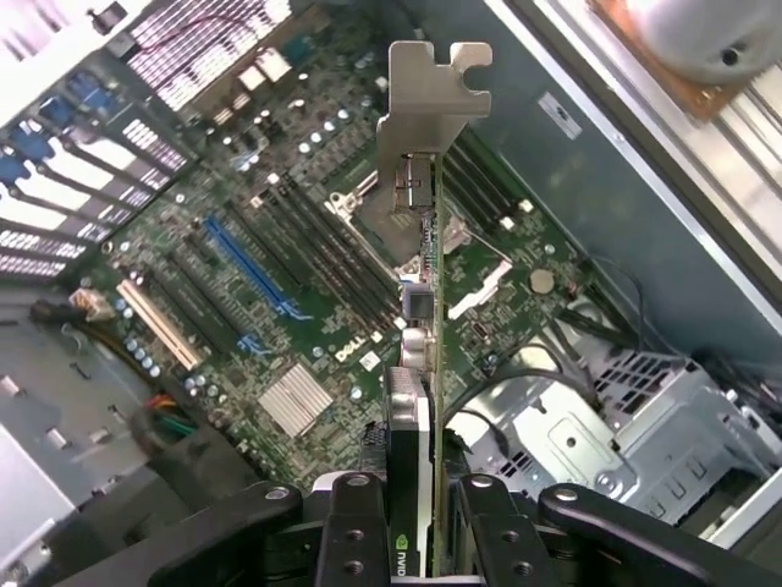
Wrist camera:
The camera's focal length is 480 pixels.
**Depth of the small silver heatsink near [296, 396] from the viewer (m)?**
0.376 m

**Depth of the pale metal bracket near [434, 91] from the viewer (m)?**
0.119 m

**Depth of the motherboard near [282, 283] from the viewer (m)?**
0.383 m

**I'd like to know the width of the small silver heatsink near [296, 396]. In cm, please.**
4.4 cm

